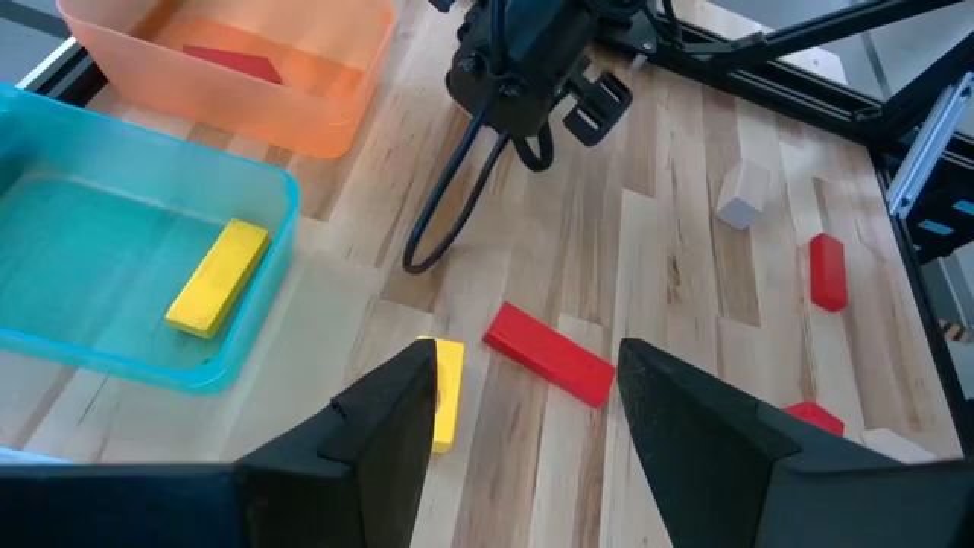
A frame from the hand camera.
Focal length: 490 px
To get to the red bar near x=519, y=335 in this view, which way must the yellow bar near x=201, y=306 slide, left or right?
right
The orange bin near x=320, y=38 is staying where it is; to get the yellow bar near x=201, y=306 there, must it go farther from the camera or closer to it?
farther
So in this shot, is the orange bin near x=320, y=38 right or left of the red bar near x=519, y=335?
left
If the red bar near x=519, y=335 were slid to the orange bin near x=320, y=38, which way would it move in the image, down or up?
up
